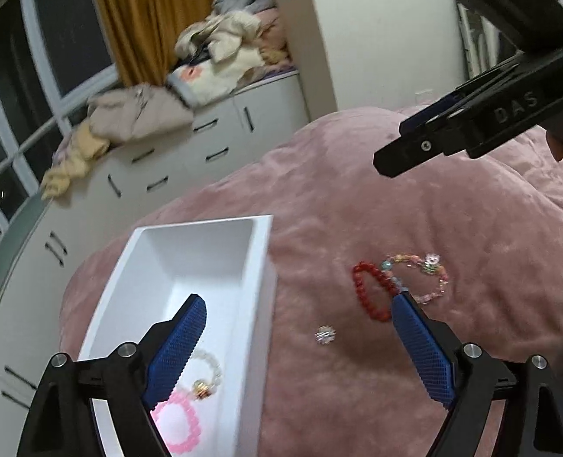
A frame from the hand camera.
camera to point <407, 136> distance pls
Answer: 12.6 cm.
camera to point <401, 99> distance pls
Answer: 121.6 cm.
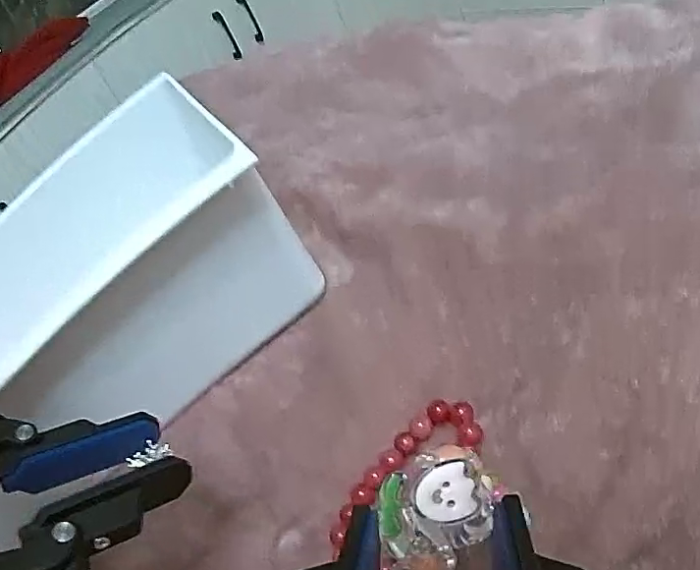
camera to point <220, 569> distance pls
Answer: 23.8 cm.
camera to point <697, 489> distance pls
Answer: 15.5 cm.
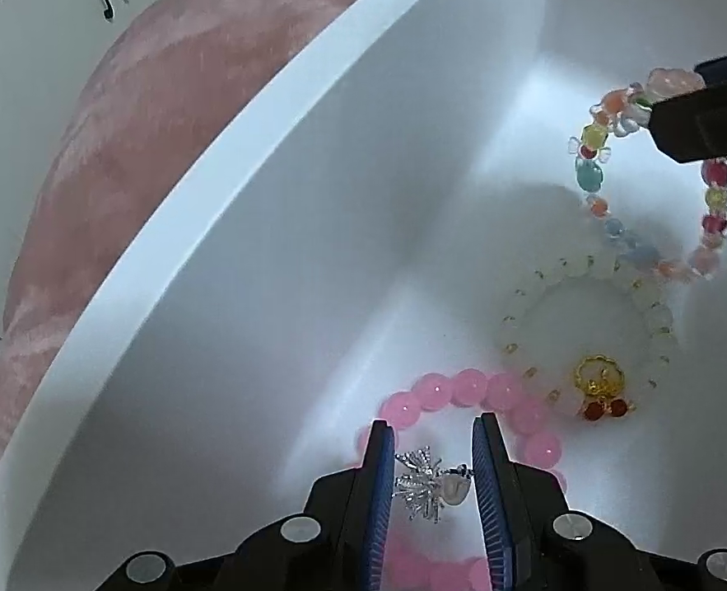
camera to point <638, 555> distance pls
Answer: 6.4 cm.
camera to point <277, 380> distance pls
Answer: 13.3 cm.
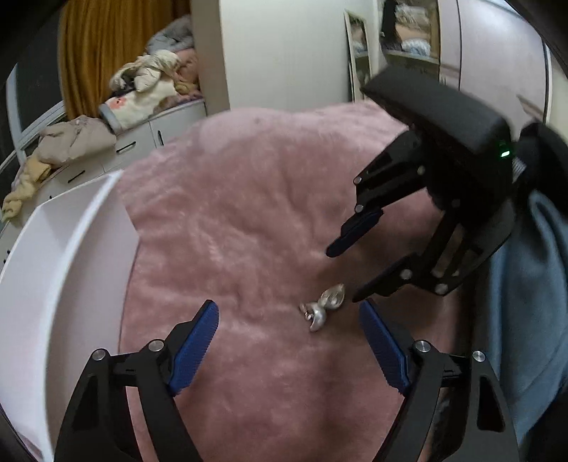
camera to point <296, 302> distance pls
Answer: 19.0 cm.
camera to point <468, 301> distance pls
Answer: 16.5 cm.
